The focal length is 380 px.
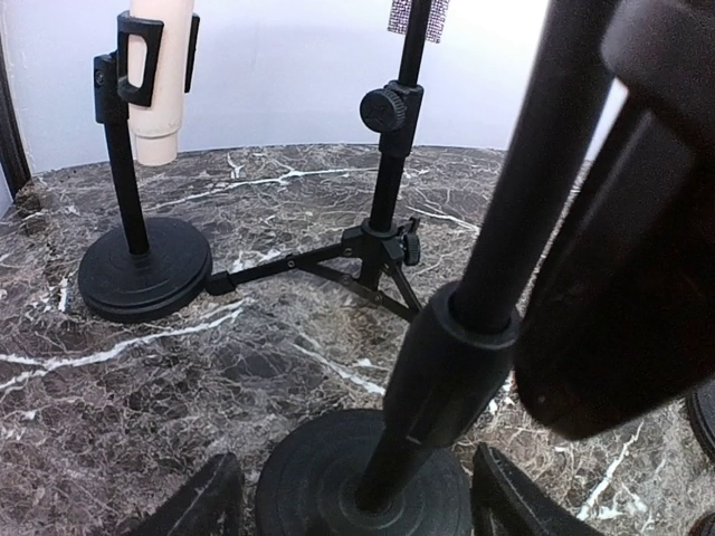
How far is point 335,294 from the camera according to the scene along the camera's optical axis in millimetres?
284

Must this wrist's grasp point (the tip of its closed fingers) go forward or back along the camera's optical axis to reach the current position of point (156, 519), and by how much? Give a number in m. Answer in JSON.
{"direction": "back", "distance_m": 0.035}

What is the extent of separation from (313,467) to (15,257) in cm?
33.1

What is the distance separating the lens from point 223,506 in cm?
7.8

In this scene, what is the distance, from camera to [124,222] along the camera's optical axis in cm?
24.0

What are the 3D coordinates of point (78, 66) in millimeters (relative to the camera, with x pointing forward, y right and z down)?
(350, -337, -255)

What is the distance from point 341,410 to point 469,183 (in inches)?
14.17

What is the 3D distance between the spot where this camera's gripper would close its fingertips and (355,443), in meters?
0.094

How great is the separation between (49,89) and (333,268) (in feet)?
1.467

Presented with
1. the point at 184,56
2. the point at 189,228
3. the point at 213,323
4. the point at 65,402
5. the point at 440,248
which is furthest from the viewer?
the point at 440,248

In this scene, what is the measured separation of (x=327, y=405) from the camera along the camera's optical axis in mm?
213

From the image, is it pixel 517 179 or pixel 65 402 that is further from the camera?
pixel 65 402

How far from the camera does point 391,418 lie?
8.8 centimetres

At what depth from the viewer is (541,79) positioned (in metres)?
0.041

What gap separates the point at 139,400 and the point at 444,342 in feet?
0.659

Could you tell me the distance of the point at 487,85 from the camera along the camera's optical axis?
21.11 inches

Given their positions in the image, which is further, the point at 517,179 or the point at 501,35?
the point at 501,35

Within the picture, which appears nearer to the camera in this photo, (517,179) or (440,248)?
(517,179)

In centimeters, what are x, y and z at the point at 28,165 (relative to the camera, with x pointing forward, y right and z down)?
(40.0, -45.6, -14.8)

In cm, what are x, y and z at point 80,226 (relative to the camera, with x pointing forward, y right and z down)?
(31.2, -26.2, -4.3)

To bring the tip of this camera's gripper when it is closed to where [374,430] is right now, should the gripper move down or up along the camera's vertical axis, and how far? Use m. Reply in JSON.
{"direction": "down", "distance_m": 0.029}

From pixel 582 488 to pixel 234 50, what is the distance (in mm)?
546

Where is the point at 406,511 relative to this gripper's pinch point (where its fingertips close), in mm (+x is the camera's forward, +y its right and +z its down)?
(60, 25, 59)

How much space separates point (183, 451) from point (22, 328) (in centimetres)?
16.9

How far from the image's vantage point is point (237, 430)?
0.194m

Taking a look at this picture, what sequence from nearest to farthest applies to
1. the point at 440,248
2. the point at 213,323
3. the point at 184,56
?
the point at 184,56, the point at 213,323, the point at 440,248

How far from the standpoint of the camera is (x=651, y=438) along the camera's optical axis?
0.662ft
